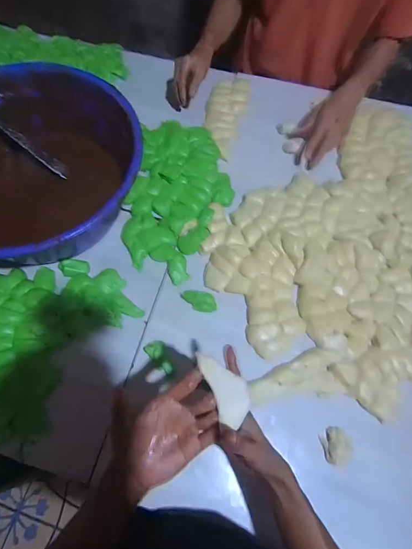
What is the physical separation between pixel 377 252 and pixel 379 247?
0.015m

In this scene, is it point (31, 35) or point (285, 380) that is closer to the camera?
point (285, 380)

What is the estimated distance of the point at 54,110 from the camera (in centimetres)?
64.5

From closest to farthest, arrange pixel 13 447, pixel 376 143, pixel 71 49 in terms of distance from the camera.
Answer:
1. pixel 13 447
2. pixel 376 143
3. pixel 71 49

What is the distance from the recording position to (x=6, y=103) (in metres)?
0.606

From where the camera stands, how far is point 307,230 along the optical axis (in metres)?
0.634

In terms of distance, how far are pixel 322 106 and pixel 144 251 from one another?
0.515 metres

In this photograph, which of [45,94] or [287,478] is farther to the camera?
[45,94]

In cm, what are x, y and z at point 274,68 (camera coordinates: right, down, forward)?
(17.8, -54.4, 86.1)

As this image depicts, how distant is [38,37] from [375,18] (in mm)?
863

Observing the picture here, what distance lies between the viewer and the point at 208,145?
2.329 ft

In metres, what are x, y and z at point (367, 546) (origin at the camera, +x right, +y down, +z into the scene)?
(0.243, 0.414, 0.465)

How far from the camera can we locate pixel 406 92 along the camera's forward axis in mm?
1111

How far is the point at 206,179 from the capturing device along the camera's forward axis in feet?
2.236

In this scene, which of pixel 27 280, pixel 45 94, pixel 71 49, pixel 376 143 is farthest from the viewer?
pixel 71 49

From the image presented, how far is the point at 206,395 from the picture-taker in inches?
13.86

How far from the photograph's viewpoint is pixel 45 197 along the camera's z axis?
623 mm

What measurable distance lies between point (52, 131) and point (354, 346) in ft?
2.431

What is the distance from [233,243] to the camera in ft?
2.045

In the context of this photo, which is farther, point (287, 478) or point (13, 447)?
point (13, 447)

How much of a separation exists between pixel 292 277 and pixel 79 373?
1.400 feet

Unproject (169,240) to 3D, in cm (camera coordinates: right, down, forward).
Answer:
(-7.7, -6.7, 61.9)

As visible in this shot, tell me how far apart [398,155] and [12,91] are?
82.8 cm
